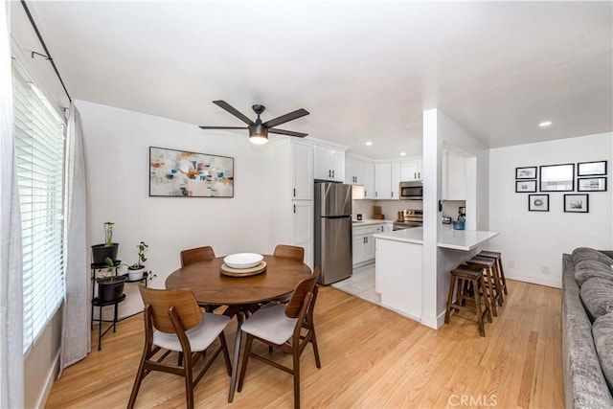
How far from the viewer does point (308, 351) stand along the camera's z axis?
218 centimetres

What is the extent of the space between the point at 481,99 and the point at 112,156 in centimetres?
380

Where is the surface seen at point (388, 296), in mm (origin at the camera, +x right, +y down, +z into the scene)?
(1026, 1152, 3031)

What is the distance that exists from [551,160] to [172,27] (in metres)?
5.16

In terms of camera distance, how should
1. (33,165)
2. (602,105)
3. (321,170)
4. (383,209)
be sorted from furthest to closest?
(383,209) → (321,170) → (602,105) → (33,165)

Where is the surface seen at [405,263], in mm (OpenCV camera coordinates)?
(1166, 698, 2844)

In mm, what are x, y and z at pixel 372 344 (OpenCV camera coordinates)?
(619, 1320, 2283)

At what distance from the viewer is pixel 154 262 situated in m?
2.87

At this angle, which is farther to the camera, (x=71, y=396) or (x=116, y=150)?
(x=116, y=150)

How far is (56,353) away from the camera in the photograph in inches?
73.8

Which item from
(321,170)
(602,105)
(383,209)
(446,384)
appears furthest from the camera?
(383,209)

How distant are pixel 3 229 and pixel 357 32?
5.90 feet

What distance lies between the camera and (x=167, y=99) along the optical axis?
93.4 inches

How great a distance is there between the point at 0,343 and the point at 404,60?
2.40 m

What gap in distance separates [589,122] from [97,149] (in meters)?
5.62

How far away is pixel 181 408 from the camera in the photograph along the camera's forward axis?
1.58 meters

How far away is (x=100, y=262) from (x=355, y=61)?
2894mm

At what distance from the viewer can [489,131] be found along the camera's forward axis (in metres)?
3.31

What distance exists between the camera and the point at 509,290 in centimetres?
362

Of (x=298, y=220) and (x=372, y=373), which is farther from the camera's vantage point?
(x=298, y=220)

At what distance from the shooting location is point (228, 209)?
3.48 m

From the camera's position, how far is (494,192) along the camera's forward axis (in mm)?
4262

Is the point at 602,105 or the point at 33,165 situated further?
the point at 602,105
